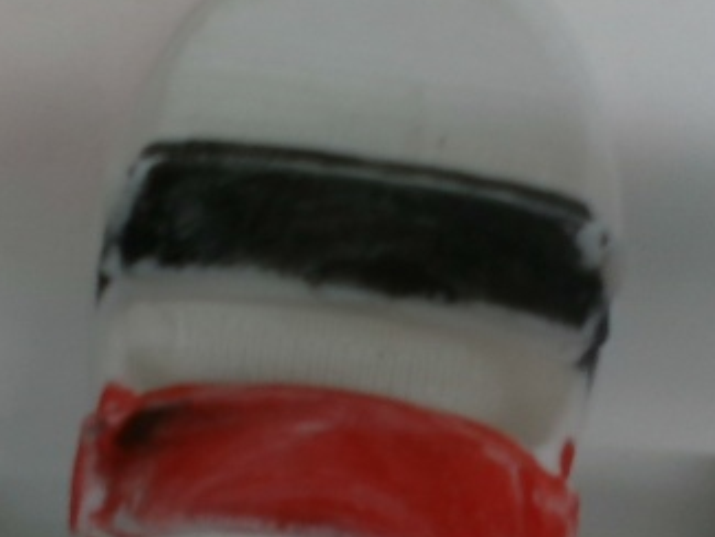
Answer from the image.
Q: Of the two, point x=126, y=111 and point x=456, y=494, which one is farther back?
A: It's point x=126, y=111.
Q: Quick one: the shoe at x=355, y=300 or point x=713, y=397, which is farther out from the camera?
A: Point x=713, y=397 is more distant.
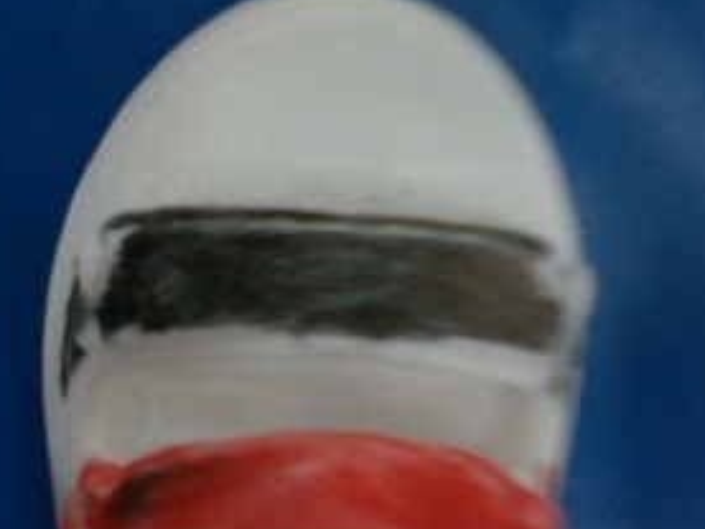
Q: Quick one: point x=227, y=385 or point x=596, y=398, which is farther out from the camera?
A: Point x=596, y=398 is more distant.
